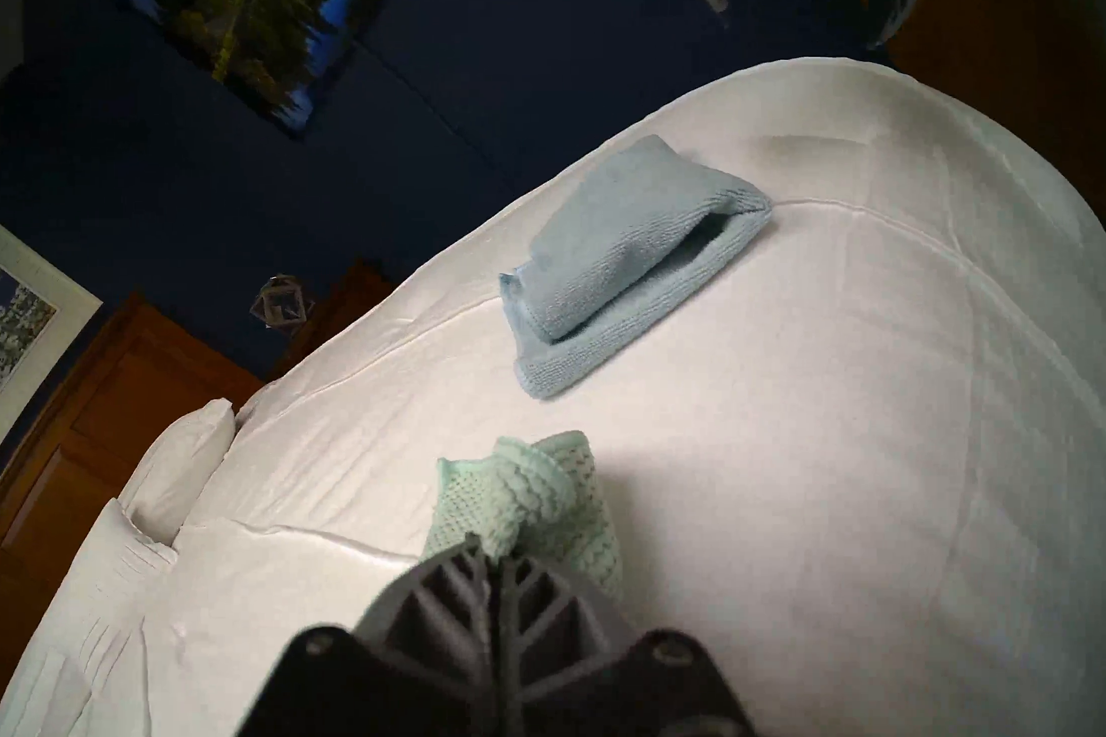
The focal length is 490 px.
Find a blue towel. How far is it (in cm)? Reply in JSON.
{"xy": [652, 224], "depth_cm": 21.8}
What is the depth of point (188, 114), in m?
1.50
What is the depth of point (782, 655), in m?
0.13
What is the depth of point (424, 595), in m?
0.10
